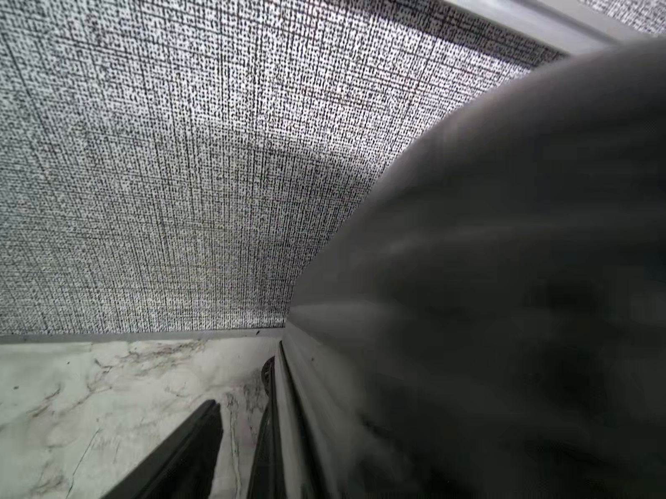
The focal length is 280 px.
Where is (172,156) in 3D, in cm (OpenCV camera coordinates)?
(-17.5, -9.5, 30.5)

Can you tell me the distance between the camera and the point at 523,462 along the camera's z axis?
0.065 meters

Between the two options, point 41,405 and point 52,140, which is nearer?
point 52,140

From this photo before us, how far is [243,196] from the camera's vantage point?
1.152ft

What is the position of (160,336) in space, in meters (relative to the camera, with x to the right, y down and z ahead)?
(-0.264, 0.124, 0.422)

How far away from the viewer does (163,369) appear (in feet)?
1.291

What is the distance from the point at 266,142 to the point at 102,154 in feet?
0.549

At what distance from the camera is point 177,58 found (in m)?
0.252

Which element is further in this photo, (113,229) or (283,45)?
(113,229)

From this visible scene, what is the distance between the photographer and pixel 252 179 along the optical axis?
0.341m

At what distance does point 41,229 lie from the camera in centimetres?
31.5

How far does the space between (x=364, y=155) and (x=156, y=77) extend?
22.5 centimetres

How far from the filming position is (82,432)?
32.6 centimetres

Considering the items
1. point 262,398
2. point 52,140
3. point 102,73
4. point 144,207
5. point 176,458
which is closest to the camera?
point 176,458

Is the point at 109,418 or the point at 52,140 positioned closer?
the point at 52,140

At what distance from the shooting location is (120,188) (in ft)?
1.025

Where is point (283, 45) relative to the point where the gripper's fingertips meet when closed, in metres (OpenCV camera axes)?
(-0.045, -0.229, 0.166)

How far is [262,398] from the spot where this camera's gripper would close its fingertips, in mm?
361

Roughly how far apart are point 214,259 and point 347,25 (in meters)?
0.308

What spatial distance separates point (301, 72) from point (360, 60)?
60mm

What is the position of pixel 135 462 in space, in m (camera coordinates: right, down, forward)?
(-0.232, 0.234, 0.322)

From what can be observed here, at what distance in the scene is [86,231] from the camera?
12.98 inches

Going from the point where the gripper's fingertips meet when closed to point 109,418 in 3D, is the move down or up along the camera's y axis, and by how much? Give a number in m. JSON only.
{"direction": "down", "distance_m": 0.145}

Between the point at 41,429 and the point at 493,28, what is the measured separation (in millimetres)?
644

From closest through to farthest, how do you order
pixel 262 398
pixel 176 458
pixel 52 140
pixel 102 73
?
pixel 176 458 → pixel 102 73 → pixel 52 140 → pixel 262 398

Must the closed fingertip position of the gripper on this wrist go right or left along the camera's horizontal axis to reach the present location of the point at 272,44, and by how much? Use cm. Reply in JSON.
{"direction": "left", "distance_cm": 5.5}

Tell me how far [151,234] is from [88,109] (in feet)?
0.452
